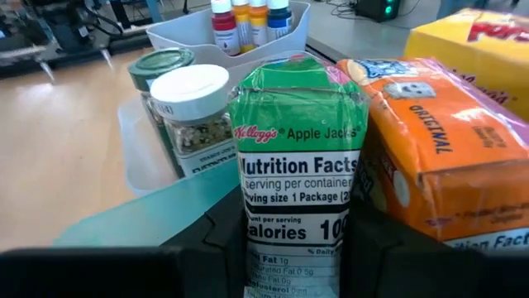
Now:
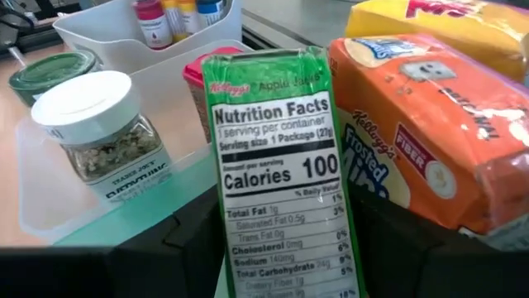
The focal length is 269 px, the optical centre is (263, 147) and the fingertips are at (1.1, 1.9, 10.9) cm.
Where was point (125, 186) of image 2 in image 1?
[208, 165]
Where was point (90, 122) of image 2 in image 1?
[196, 102]
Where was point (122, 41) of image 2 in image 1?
[204, 46]
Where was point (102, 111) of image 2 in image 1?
[204, 95]
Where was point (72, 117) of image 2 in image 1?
[183, 97]
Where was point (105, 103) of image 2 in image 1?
[207, 89]
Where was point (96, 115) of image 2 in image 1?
[201, 97]
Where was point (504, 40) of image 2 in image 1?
out of view
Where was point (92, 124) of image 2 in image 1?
[193, 106]
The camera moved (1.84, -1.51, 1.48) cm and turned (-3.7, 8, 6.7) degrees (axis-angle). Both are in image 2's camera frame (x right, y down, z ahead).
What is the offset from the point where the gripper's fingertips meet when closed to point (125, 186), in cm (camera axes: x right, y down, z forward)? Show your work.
In image 1: (208, 165)
Lens distortion: small
Without the rotation = (208, 165) rotated by (3.7, -8, -6.7) degrees = (169, 157)
Shift in x = 169 - 125 = 44 px
Pixels from centre = 169 - 263 = -94 px
Depth = (focal length * move right - pixels from centre * move ahead) / shift = (269 * 1.84 - (-94) * 1.48) / 44 = (494.96 - (-139.12)) / 44 = 634.08 / 44 = 14.4 cm
Right of the camera = (x - centre x) * depth / focal length = (125 - 263) * 14.4 / 269 = -7.4 cm
Down from the camera = (y - centre y) * depth / focal length = (186 - 147) * 14.4 / 269 = 2.1 cm
Offset = (right, down, depth) - fingertips = (-7.4, 2.1, 14.4) - (1.1, 1.9, 10.9) = (-8.5, 0.2, 3.5) cm
Between the fingers? no
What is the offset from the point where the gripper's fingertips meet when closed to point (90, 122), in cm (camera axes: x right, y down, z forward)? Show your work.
In image 1: (196, 102)
Lens distortion: small
Without the rotation = (196, 102) rotated by (3.7, -8, -6.7) degrees = (147, 92)
Shift in x = 147 - 90 = 57 px
Pixels from centre = 147 - 263 = -116 px
Depth = (focal length * move right - pixels from centre * move ahead) / shift = (269 * 1.84 - (-116) * 1.48) / 57 = (494.96 - (-171.68)) / 57 = 666.64 / 57 = 11.7 cm
Right of the camera = (x - centre x) * depth / focal length = (90 - 263) * 11.7 / 269 = -7.5 cm
Down from the camera = (y - centre y) * depth / focal length = (122 - 147) * 11.7 / 269 = -1.1 cm
Offset = (right, down, depth) - fingertips = (-7.5, -1.1, 11.7) - (1.1, 1.9, 10.9) = (-8.6, -3.0, 0.8) cm
Between the fingers? no
